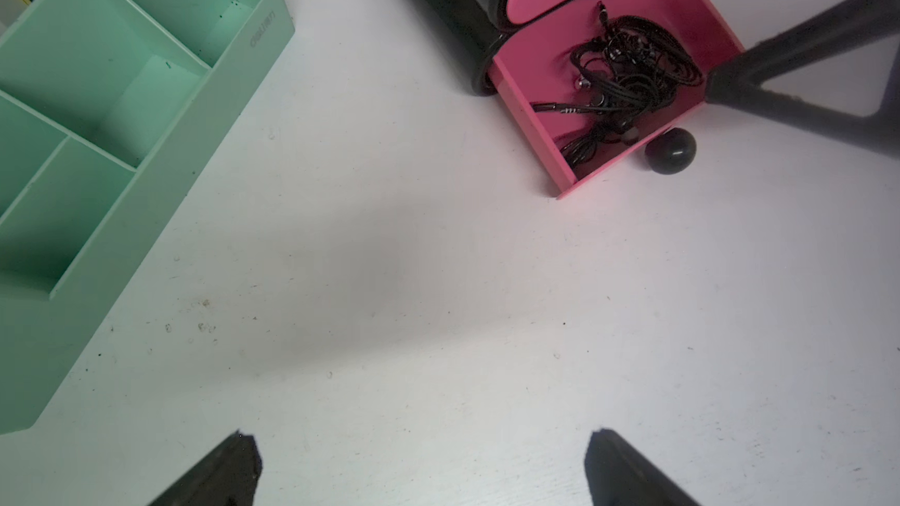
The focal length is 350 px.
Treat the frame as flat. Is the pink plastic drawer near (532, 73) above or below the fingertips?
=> above
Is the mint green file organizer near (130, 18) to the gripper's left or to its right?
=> left
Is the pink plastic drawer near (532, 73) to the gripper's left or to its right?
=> right
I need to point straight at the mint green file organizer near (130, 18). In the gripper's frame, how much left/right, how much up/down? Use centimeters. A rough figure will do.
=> left: 18cm and up: 11cm
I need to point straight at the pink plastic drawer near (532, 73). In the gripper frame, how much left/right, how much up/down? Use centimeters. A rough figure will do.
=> right: 9cm and up: 8cm
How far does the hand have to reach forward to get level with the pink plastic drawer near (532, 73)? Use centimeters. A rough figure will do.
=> 25cm
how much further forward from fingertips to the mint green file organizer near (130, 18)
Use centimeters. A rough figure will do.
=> 20cm
